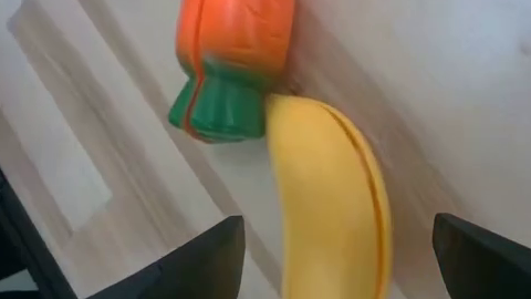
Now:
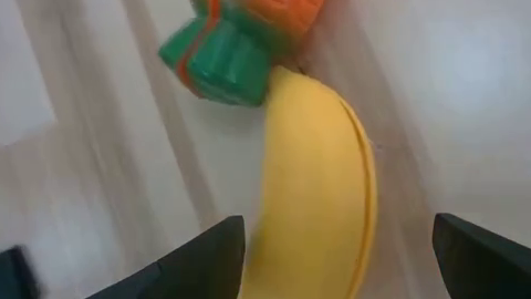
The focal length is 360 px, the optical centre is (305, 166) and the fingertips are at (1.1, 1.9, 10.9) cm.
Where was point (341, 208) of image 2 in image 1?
[353, 208]
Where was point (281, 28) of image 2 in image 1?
[258, 67]
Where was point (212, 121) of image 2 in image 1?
[232, 159]
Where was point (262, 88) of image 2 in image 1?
[259, 120]
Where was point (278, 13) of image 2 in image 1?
[251, 57]
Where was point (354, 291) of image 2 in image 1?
[384, 282]
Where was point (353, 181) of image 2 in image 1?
[357, 180]
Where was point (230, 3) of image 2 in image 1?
[210, 61]
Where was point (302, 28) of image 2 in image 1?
[278, 60]
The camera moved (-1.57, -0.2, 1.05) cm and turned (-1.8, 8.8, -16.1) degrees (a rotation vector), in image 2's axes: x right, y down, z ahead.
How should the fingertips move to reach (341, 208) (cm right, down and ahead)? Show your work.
Match in image 1: (353, 208)
Lens distortion: small
Without the rotation = (353, 208) rotated by (1.8, -8.8, 16.1) degrees = (286, 200)
Parallax in x = 286 - 341 = -55 px
Pixels from centre = 286 - 305 = -19 px
Depth = (focal length * move right - pixels from centre * move ahead) / parallax = (360 * (-1.57) - (-19) * 1.05) / (-55) = (-565.2 - (-19.95)) / (-55) = -545.25 / (-55) = 9.9 cm
Right of the camera = (x - centre x) * depth / focal length = (341 - 305) * 9.9 / 360 = 1.0 cm
Down from the camera = (y - centre y) * depth / focal length = (208 - 166) * 9.9 / 360 = 1.2 cm
Offset = (right, down, depth) - fingertips = (1.0, 1.2, 9.9) - (1.1, 1.9, 10.9) = (-0.1, -0.7, -1.0) cm
If I closed now, would that point be between the fingertips? yes
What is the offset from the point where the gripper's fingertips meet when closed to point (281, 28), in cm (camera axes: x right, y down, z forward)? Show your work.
Match in image 1: (258, 67)
Lens distortion: small
Without the rotation = (258, 67) rotated by (1.8, -8.8, 16.1) degrees = (233, 35)
Parallax in x = 233 - 281 = -48 px
Pixels from centre = 233 - 305 = -72 px
Depth = (focal length * move right - pixels from centre * move ahead) / parallax = (360 * (-1.57) - (-72) * 1.05) / (-48) = (-565.2 - (-75.6)) / (-48) = -489.6 / (-48) = 10.2 cm
Right of the camera = (x - centre x) * depth / focal length = (281 - 305) * 10.2 / 360 = -0.7 cm
Down from the camera = (y - centre y) * depth / focal length = (28 - 166) * 10.2 / 360 = -3.9 cm
Offset = (right, down, depth) - fingertips = (-0.7, -3.9, 10.2) - (1.1, 1.9, 10.9) = (-1.8, -5.8, -0.7) cm
If I closed now, would that point be between the fingertips? no
